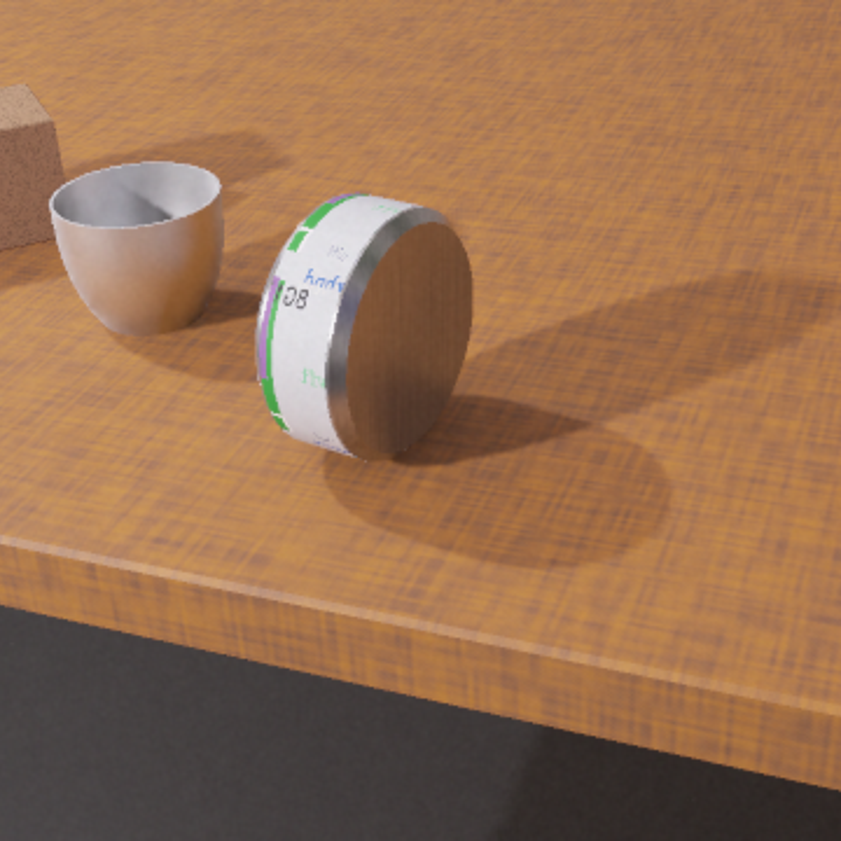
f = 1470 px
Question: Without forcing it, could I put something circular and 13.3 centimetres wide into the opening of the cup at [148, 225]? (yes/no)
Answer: no

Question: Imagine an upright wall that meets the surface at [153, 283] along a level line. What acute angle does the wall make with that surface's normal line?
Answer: 80 degrees

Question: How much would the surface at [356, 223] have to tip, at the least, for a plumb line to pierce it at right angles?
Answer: 10 degrees

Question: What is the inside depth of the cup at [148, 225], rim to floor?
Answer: 4.9 centimetres

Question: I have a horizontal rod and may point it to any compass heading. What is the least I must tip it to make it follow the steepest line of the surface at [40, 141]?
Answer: 90 degrees

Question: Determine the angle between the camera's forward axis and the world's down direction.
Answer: 59 degrees

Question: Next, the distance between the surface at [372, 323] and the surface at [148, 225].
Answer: 13.2 centimetres

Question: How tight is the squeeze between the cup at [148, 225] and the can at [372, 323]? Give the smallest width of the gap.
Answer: 8.3 centimetres

